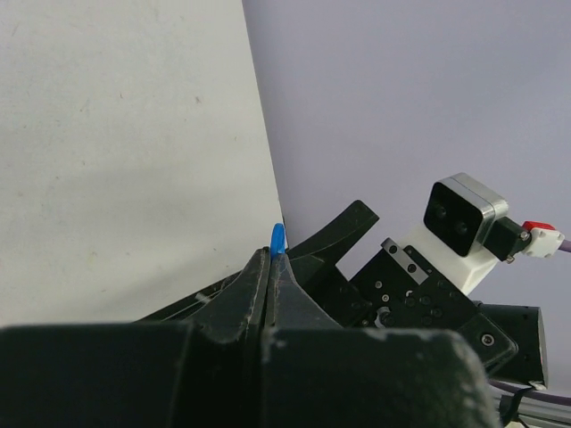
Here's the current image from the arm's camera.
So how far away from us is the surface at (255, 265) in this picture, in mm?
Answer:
122 millimeters
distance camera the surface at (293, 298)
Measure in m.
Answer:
0.092 meters
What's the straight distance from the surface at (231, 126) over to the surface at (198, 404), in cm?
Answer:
66.6 centimeters
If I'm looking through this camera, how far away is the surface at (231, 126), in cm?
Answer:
67.2 centimeters
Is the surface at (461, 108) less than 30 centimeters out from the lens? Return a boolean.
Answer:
False
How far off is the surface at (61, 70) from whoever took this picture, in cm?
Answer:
42.9 centimeters
